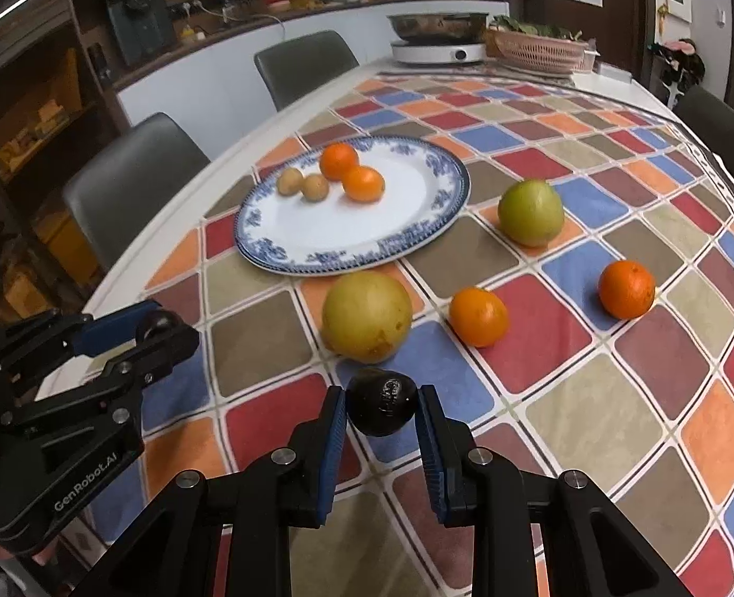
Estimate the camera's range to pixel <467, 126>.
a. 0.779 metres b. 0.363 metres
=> b
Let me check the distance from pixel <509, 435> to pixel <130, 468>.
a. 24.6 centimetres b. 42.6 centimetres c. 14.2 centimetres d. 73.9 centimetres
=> a
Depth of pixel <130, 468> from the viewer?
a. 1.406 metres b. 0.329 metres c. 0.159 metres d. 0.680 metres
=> c
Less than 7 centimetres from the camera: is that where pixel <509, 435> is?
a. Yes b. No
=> b
